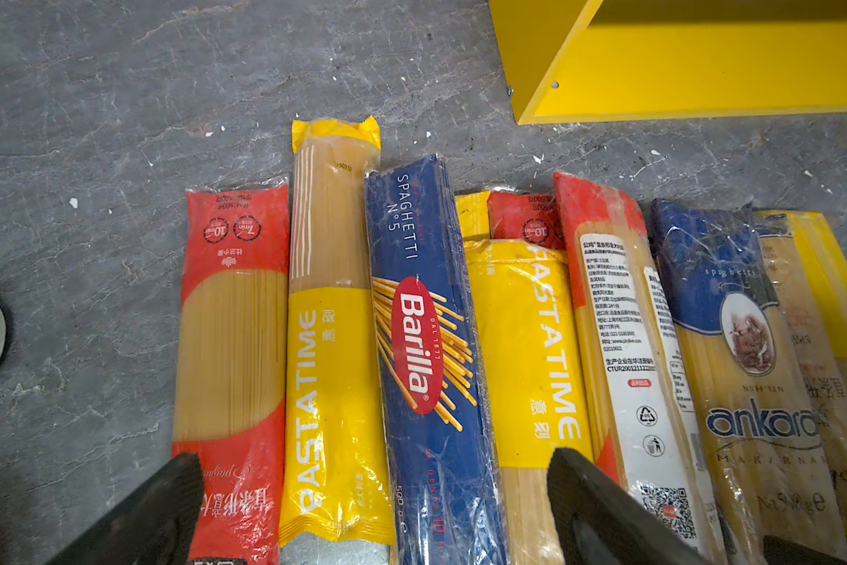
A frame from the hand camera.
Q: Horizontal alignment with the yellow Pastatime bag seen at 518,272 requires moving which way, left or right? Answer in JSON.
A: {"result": "right"}
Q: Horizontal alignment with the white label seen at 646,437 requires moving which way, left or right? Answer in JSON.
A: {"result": "right"}
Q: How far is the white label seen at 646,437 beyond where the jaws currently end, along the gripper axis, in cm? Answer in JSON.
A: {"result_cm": 8.7}
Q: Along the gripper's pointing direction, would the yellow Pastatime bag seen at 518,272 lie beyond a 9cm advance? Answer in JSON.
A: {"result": true}
